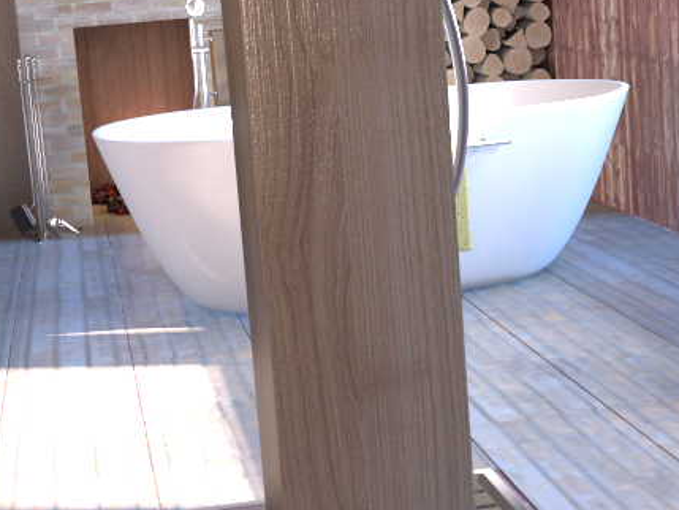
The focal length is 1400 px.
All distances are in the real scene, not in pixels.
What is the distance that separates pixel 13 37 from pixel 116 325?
98.4 inches

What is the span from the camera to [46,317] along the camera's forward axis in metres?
5.09

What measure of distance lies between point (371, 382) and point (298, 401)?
10cm

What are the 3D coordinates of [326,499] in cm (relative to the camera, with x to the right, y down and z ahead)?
(-2, 32, 186)

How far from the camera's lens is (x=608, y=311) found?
459cm

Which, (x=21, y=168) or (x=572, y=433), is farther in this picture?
(x=21, y=168)

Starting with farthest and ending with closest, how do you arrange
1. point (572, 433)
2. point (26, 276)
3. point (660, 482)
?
point (26, 276) → point (572, 433) → point (660, 482)

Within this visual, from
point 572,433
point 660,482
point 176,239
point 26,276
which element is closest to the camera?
point 660,482

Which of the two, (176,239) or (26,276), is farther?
(26,276)

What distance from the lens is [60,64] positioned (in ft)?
22.3

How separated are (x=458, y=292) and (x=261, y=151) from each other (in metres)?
0.32

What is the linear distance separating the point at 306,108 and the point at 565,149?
10.5ft

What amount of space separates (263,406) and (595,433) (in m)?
1.67

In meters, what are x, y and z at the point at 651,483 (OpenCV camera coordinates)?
(0.68, 0.50, 3.12)

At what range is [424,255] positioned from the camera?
1.82m

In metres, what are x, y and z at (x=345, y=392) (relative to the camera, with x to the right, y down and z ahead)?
(0.01, 0.18, 1.84)

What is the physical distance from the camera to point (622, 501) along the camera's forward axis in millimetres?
3037

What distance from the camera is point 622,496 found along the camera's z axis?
10.0ft

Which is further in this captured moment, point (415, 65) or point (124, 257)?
point (124, 257)

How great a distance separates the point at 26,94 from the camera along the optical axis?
679 cm

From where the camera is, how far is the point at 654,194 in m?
5.95

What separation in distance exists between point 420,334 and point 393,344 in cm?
4

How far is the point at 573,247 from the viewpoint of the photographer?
559 cm
